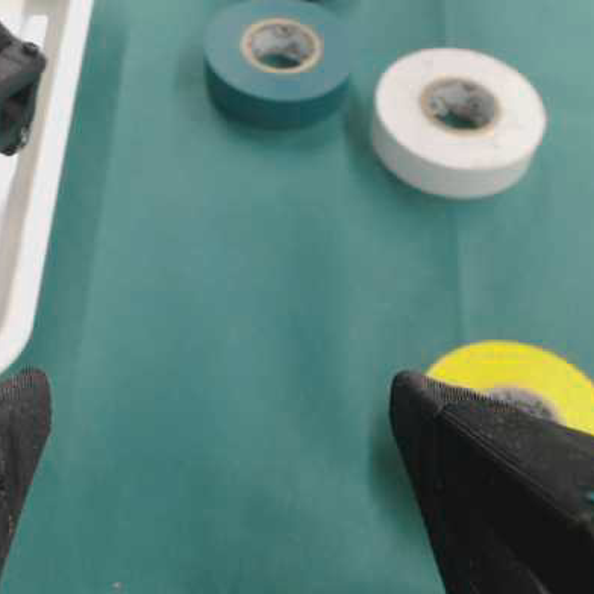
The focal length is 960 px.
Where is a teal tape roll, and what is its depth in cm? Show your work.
Position in the image: (279, 67)
Opposite edges: (206, 64), (350, 64)
Size in the image = 350 - 206 = 144 px
Real size ≈ 6.6 cm
Distance from the camera = focal length · real size / size in the image = 960 · 6.6 / 144 = 44.0 cm
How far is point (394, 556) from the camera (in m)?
0.336
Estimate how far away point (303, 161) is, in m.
0.434
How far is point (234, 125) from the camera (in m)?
0.443
